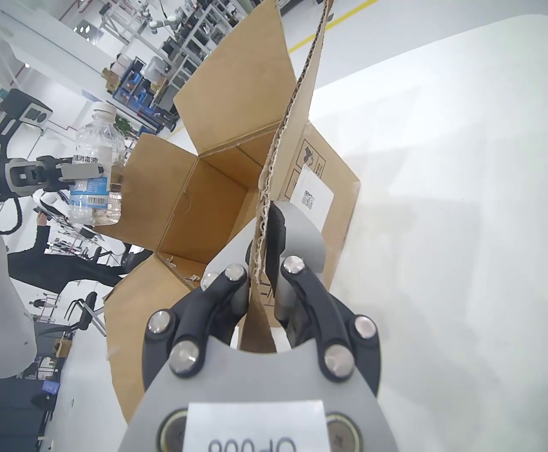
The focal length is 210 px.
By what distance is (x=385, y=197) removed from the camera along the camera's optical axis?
28.5cm

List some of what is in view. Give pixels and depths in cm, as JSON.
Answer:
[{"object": "bottle", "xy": [90, 198], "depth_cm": 28.5}, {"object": "table", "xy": [449, 193], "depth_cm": 23.1}, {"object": "box", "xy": [213, 193], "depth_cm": 41.6}]

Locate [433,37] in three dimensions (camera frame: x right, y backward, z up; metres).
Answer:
(0.921, -0.989, 0.987)

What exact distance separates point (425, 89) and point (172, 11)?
18.828 ft

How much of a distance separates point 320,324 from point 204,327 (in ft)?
0.120

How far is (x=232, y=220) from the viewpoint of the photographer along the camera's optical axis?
17.56 inches

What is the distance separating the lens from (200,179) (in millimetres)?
397

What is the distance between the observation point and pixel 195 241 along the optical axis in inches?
15.83

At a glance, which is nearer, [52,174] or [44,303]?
[52,174]

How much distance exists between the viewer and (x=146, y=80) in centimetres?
467.6

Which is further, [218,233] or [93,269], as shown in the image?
[93,269]

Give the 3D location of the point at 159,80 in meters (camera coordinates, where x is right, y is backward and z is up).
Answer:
(-2.455, -4.590, 3.178)

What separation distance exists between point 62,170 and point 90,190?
1.63 inches

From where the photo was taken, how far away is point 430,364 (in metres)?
0.187

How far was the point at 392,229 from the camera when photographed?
0.263m

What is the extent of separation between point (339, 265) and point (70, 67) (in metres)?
6.645

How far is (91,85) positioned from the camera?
14.333ft

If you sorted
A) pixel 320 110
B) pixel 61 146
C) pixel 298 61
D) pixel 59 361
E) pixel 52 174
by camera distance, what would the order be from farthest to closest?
pixel 61 146, pixel 59 361, pixel 298 61, pixel 320 110, pixel 52 174
